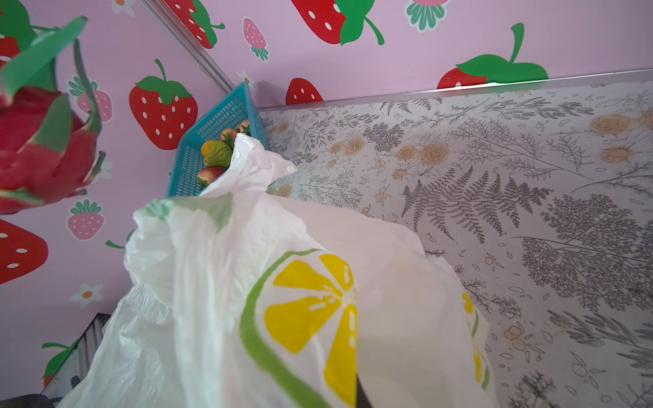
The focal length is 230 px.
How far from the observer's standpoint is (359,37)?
1.392 ft

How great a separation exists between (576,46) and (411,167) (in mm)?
239

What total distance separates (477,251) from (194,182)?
24.87 inches

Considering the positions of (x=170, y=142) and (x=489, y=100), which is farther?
(x=170, y=142)

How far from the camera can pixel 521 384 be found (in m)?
0.19

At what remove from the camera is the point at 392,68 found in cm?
44.1

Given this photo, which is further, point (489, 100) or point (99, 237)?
point (99, 237)

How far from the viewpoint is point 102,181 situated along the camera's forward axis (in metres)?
0.59

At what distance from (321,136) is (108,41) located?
57.6 centimetres

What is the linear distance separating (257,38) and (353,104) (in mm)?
288

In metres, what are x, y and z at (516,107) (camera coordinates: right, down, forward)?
(0.266, -0.117, 0.314)

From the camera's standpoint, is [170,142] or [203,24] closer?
[203,24]

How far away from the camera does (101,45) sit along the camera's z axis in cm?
55.4

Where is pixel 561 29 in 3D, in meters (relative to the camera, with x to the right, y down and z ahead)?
(0.298, -0.198, 0.284)

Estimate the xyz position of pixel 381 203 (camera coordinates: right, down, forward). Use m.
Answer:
(0.090, 0.008, 0.349)

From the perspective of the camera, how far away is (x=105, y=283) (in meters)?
0.63

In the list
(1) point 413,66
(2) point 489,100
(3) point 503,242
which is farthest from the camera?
(1) point 413,66

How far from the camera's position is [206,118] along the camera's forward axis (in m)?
0.68

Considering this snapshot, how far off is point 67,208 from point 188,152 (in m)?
0.29

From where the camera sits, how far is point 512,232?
0.25 metres

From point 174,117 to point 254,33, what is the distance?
34.7 centimetres

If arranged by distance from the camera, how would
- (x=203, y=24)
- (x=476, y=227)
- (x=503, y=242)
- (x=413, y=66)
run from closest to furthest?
(x=503, y=242) < (x=476, y=227) < (x=413, y=66) < (x=203, y=24)

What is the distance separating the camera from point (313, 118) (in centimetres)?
56.6
